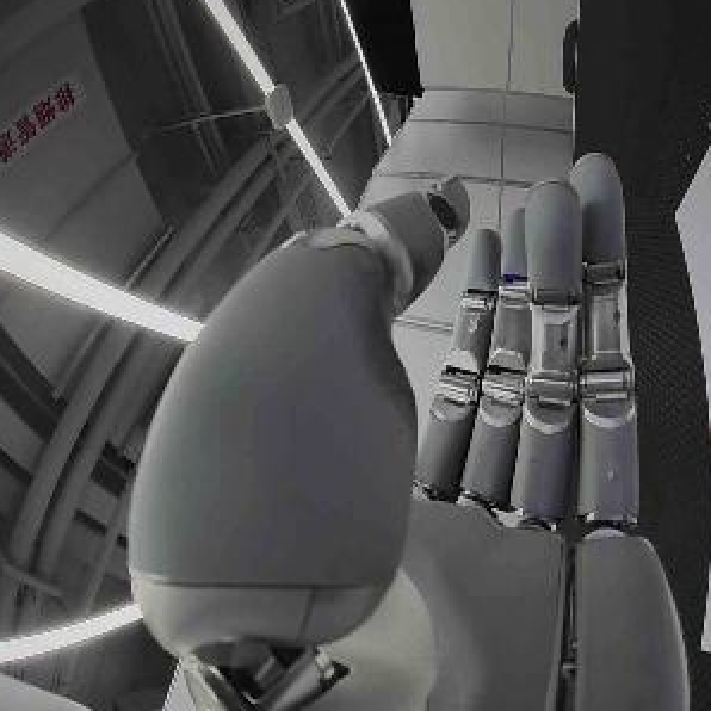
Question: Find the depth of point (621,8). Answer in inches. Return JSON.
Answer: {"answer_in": 12.5}

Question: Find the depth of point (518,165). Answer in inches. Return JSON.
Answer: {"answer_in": 62.0}

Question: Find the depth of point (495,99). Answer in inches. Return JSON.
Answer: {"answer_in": 71.9}

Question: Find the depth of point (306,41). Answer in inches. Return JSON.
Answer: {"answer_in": 132.7}

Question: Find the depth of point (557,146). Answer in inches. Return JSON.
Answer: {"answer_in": 60.2}

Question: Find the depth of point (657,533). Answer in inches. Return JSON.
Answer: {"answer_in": 8.9}

